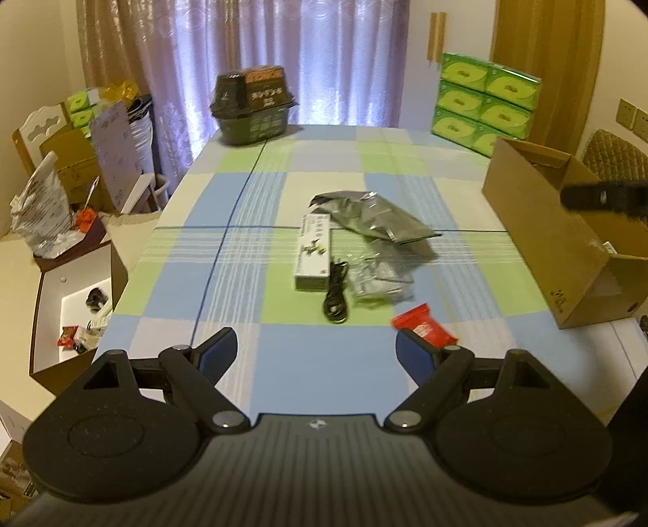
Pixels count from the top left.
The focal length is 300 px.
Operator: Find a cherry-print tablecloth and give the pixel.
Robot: Not found
Operator: distance from camera to the checked tablecloth near (284, 365)?
Robot: 11.0 inches
